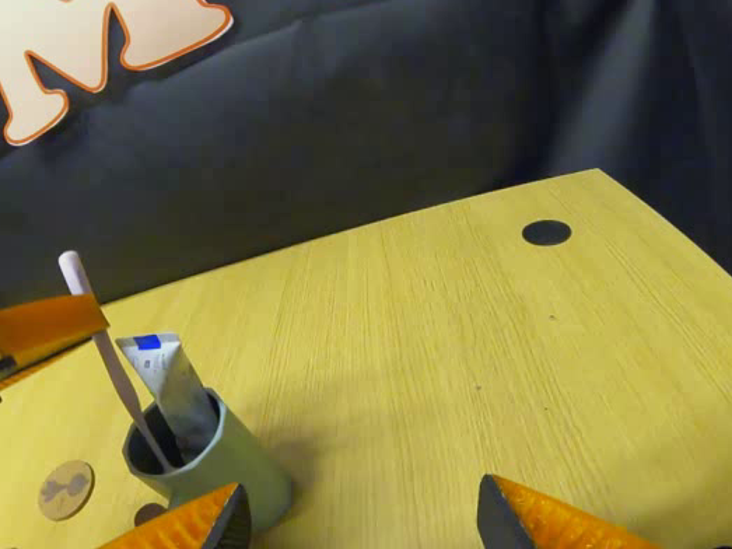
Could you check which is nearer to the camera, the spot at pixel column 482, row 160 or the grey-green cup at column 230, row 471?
The grey-green cup at column 230, row 471
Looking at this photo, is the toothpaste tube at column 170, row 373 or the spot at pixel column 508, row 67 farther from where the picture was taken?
The spot at pixel column 508, row 67
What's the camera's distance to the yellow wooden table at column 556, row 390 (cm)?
29.0 cm
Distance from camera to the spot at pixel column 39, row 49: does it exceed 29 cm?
Yes
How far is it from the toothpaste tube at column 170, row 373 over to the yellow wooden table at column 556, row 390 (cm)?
25.6 cm
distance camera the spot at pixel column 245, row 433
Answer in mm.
251 mm
